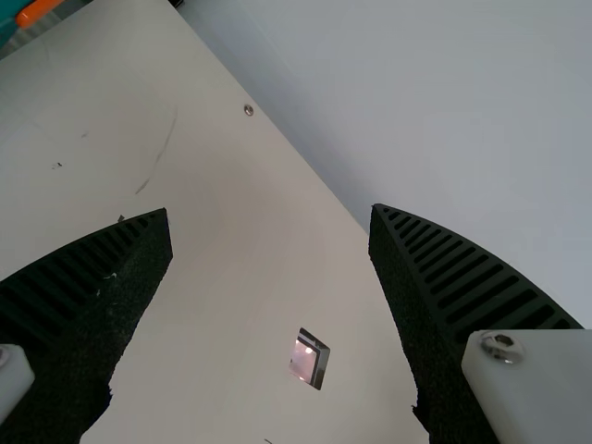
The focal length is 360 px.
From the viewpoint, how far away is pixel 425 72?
1.392ft

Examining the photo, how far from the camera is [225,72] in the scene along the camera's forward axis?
43.5 cm

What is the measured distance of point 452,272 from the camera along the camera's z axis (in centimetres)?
9.2

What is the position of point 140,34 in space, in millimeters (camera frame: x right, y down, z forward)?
(-154, -180, 353)

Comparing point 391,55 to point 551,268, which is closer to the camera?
point 391,55

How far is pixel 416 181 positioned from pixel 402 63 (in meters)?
0.19

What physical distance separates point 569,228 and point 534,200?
0.245 feet

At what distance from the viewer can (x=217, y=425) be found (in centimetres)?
32.1

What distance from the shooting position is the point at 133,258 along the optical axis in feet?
0.34

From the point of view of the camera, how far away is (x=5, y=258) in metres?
0.23

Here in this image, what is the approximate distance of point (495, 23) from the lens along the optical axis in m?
0.37

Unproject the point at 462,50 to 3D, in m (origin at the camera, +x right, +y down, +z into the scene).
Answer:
(0.184, -0.184, 0.395)

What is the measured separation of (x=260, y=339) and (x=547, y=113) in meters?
0.42

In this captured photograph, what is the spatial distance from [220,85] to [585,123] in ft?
1.40

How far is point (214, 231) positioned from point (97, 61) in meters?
0.18

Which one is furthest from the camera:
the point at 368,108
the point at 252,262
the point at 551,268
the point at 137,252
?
the point at 551,268

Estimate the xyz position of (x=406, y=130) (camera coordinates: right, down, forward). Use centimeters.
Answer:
(14.9, -11.6, 48.8)

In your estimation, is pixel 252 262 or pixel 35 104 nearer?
pixel 35 104

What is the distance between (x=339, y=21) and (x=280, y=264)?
0.29 m

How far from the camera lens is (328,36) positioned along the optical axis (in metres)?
0.42

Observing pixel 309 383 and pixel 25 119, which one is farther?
pixel 309 383

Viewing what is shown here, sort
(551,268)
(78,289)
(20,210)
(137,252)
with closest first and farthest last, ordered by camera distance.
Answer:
(78,289) < (137,252) < (20,210) < (551,268)

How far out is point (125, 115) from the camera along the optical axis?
0.32 meters
